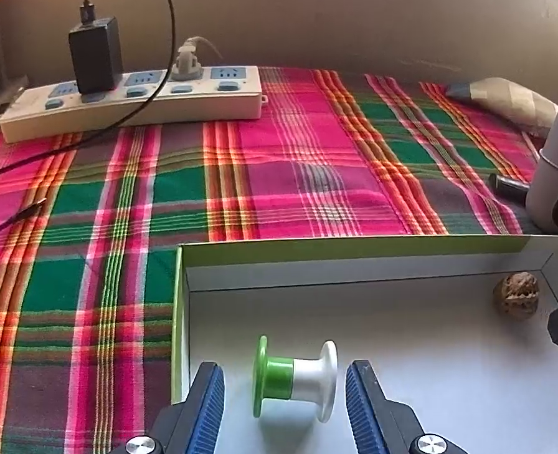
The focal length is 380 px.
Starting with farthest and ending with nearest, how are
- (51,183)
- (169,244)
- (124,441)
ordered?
(51,183)
(169,244)
(124,441)

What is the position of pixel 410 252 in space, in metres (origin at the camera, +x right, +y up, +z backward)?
(0.069, -0.012, -0.194)

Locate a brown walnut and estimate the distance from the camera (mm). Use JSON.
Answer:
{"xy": [515, 291], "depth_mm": 181}

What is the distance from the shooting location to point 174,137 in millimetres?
304

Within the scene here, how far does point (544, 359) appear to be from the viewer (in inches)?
6.90

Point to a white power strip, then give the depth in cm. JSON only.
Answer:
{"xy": [134, 101], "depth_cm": 30.4}

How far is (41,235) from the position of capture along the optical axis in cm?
21.7

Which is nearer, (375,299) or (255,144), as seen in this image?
(375,299)

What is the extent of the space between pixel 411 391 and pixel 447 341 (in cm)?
3.8

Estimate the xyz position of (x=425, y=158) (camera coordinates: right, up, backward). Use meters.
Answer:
(0.128, 0.063, -0.317)

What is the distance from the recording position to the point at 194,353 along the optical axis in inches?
6.60

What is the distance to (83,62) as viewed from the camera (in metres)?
0.29

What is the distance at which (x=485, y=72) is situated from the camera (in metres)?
0.51

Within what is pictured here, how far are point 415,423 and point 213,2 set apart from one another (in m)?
0.50

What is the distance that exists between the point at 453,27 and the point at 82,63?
48.0 centimetres

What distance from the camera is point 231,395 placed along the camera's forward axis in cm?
15.5

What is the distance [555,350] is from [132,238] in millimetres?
267

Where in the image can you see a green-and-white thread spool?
[305,379]

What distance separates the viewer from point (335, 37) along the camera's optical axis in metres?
0.48

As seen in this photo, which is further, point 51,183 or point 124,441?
point 51,183
